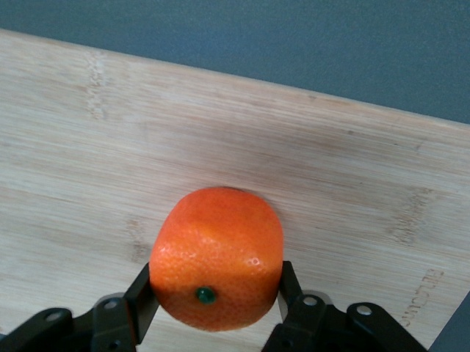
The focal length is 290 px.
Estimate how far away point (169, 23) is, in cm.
14.4
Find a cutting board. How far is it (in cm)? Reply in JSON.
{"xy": [110, 135], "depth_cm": 15.7}
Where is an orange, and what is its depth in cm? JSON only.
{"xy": [216, 262], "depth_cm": 11.9}
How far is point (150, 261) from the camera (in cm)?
13.2
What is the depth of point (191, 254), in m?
0.120
